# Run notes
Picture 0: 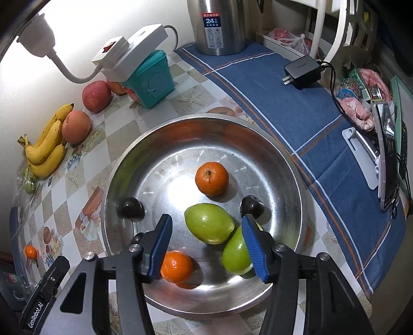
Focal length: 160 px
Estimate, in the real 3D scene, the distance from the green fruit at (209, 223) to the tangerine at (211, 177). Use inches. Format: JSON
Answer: {"answer_in": 1.8}
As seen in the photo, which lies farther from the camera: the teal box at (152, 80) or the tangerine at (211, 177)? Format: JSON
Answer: {"answer": "teal box"}
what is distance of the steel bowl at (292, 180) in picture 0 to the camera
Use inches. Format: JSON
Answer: {"answer_in": 5.8}
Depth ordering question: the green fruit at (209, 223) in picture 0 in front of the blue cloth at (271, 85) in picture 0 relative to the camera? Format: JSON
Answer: {"answer": true}
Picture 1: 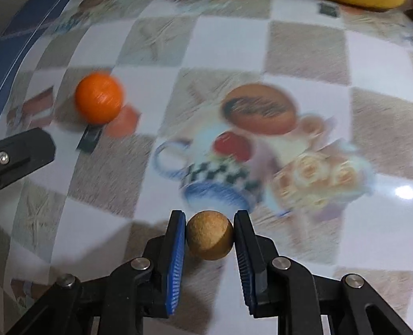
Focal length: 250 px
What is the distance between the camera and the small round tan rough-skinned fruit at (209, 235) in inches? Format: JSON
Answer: {"answer_in": 4.4}
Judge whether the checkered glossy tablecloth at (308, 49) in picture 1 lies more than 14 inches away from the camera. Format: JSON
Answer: {"answer": false}
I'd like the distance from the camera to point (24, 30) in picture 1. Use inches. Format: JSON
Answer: {"answer_in": 11.9}
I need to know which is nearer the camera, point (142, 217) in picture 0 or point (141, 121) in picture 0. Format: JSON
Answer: {"answer": "point (142, 217) in picture 0"}
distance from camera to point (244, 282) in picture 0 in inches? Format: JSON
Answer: {"answer_in": 5.5}
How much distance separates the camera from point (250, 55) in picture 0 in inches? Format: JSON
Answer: {"answer_in": 10.9}
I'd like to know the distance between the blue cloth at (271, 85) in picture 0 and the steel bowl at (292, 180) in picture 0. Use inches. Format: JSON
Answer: {"answer_in": 7.6}
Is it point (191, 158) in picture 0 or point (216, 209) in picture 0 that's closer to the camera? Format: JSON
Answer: {"answer": "point (216, 209) in picture 0"}
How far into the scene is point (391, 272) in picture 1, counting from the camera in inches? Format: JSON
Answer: {"answer_in": 4.4}
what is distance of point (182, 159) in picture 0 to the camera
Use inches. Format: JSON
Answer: {"answer_in": 8.1}
